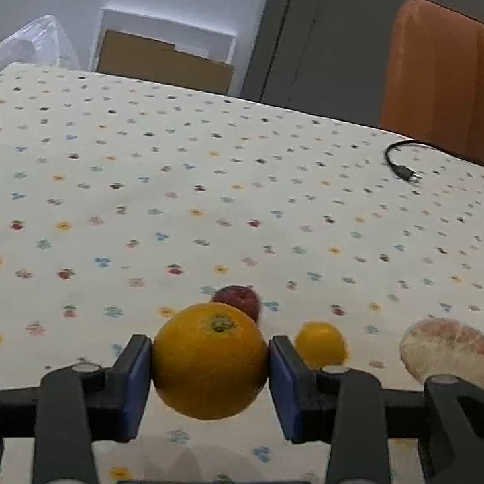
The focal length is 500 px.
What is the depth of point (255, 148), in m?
0.403
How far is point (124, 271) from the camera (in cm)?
25.1
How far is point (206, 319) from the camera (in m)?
0.142
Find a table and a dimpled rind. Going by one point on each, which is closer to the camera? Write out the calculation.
Table: at (84, 211), depth: about 28.4 cm
Dimpled rind: at (210, 362), depth: about 13.4 cm
Comparison: 13.4 < 28.4
Answer: dimpled rind
